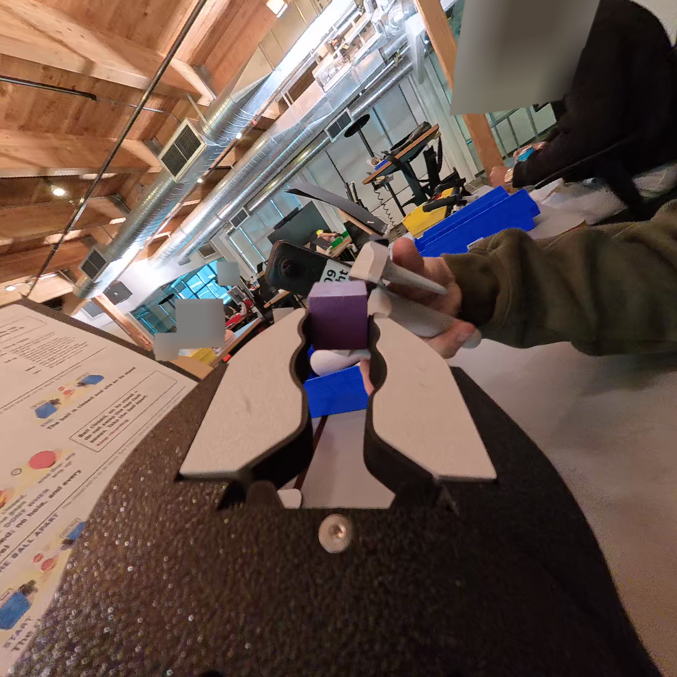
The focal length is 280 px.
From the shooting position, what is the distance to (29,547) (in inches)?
9.41

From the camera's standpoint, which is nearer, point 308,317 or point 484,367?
point 308,317

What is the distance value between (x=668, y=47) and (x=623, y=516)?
3.935ft

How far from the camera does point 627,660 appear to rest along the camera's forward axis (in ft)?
0.130

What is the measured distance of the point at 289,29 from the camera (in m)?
2.776

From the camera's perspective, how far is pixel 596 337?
10.31 inches

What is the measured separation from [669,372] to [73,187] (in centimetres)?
561.0

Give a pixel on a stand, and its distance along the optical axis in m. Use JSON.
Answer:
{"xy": [416, 310], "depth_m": 0.197}

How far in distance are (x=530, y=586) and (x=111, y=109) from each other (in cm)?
490.3

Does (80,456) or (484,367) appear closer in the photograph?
(80,456)

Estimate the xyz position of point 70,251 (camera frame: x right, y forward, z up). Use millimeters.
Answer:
(-4683, 4967, 1520)

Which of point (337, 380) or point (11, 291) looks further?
point (11, 291)

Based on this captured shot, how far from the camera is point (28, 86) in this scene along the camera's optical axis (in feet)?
8.169

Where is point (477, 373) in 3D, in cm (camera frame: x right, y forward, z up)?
(21.1, 43.1, -5.4)

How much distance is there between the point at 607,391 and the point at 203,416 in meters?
0.387

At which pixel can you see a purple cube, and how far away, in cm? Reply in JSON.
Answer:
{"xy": [337, 322], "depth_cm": 12.2}

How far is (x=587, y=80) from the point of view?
78.2 cm

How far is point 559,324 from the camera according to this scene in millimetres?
260

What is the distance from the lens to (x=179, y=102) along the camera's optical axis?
146.33 inches
